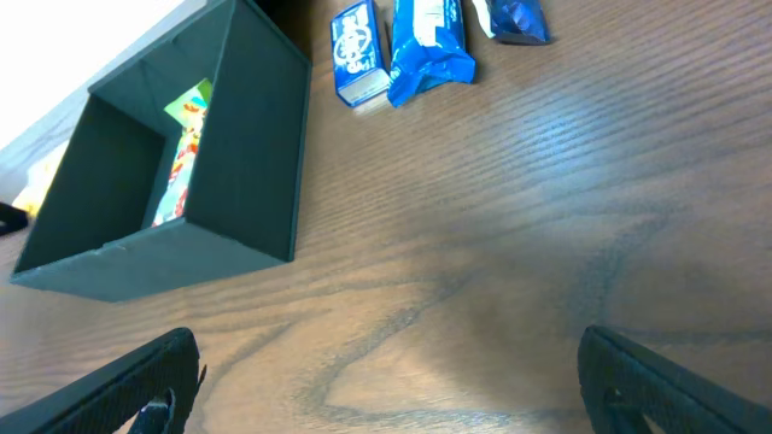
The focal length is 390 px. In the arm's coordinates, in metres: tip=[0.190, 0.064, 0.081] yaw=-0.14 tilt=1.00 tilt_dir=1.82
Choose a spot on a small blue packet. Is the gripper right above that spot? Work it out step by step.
Small blue packet: at (432, 62)
Where the gripper would land: (495, 382)
Error right in the picture ≈ -0.007 m
Error up in the picture ≈ 0.169 m
Picture right, in the arm's axes = (cos(yaw), sin(yaw)) = (cos(-0.14), sin(-0.14)) = (0.990, -0.140)
Picture up, in the arm's axes = (-sin(yaw), cos(yaw)) = (0.140, 0.990)
Move = error right * picture right + error up * picture up = -0.007 * (0.990, -0.140) + 0.169 * (0.140, 0.990) = (0.017, 0.168) m
Goal = tip + move = (0.190, 0.064) + (0.017, 0.168) = (0.207, 0.232) m
Length of the move = sqrt(0.017^2 + 0.168^2) = 0.169 m
Lined up (within 0.02 m)? 0.169 >= 0.02, so no
